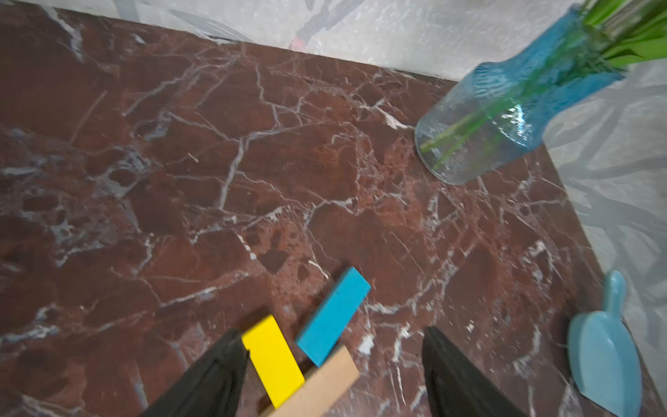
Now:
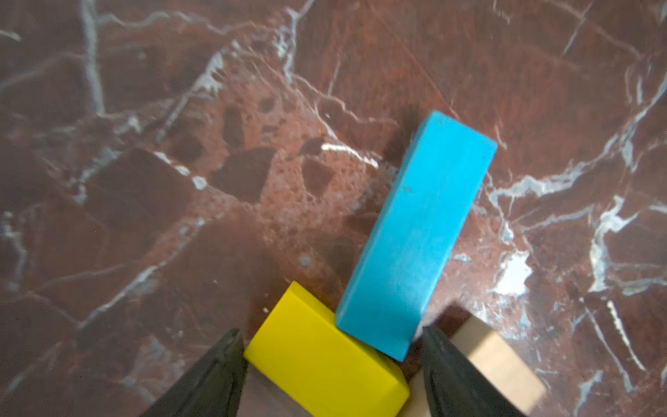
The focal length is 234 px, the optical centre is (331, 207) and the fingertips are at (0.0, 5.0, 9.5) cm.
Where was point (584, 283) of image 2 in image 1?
[390, 356]
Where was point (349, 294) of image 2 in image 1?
[304, 328]
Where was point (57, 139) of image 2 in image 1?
[194, 210]
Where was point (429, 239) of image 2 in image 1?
[340, 317]
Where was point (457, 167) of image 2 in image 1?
[355, 290]
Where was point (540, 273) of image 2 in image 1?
[376, 346]
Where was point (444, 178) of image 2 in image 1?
[350, 292]
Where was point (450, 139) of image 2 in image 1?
[356, 278]
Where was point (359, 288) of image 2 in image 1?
[309, 327]
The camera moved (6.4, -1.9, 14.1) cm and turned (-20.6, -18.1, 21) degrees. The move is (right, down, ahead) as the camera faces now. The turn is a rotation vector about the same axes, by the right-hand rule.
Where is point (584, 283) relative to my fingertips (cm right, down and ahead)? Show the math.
Same point in image 1: (390, 356)
Lens distortion: small
With the camera's turn undone = (390, 356) rotated by (20.6, 18.1, -21) degrees = (501, 228)
Shift in x = 501 - 584 = -83 px
Pixels from centre = 501 - 331 = 170 px
Depth = (focal length * move right - pixels from centre * move ahead) / shift = (234 * 6.4 - 170 * 14.1) / (-83) = (1497.6 - 2397) / (-83) = -899.4 / (-83) = 10.8 cm
Right of the camera: about 11.8 cm
Down from the camera: about 3.3 cm
From the fingertips = (right, down, depth) - fingertips = (11.8, 3.3, 10.8) - (0.0, 5.0, 9.5) = (11.8, -1.7, 1.3) cm
Between the fingers? no
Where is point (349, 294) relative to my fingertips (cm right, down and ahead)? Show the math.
Same point in image 1: (304, 328)
Lens distortion: small, but non-square pixels can throw off triangulation
Estimated depth: about 9.3 cm
Right of the camera: about 0.7 cm
Down from the camera: about 3.2 cm
From the fingertips = (right, down, depth) - fingertips = (0.7, 3.2, 9.3) - (0.0, 5.0, 9.5) = (0.7, -1.8, -0.2) cm
Between the fingers? maybe
